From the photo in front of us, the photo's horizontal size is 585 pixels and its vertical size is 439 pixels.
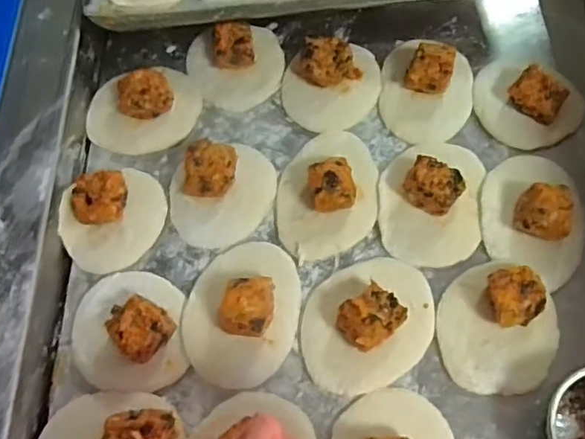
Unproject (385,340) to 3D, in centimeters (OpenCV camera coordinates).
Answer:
(6.7, 8.7, 41.8)

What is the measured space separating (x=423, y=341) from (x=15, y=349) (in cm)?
28.5

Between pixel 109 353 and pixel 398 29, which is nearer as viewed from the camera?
pixel 109 353

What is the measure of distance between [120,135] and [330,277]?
0.225 meters

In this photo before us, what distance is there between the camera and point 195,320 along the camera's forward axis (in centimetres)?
43.5

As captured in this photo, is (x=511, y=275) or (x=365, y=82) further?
(x=365, y=82)

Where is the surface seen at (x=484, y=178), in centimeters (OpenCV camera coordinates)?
(15.5, -3.3, 45.8)

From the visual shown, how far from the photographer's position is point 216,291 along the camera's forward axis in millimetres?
433

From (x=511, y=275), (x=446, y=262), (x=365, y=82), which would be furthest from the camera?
(x=365, y=82)

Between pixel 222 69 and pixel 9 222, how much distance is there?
0.214m

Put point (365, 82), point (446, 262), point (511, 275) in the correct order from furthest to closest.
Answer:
1. point (365, 82)
2. point (446, 262)
3. point (511, 275)

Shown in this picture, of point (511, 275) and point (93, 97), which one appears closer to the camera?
point (511, 275)

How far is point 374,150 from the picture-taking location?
487 mm

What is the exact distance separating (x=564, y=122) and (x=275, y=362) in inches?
12.01

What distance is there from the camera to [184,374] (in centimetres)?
42.8

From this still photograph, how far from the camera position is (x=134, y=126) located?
51.3 centimetres

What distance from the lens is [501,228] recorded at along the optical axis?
17.27 inches

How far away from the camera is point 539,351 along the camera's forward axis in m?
0.403

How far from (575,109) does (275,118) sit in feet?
0.837

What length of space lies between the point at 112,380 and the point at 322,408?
151 mm

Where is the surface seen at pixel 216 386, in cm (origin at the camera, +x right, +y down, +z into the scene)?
(-5.4, 11.9, 42.3)

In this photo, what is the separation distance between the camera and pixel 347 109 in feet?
1.638

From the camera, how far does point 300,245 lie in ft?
1.488
